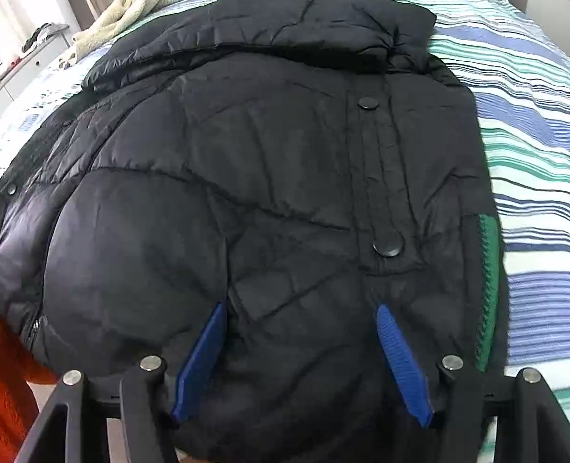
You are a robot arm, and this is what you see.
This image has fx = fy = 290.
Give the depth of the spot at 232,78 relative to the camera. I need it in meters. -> 0.208m
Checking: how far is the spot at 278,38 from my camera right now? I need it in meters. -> 0.227m
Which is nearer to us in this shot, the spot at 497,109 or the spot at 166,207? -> the spot at 166,207
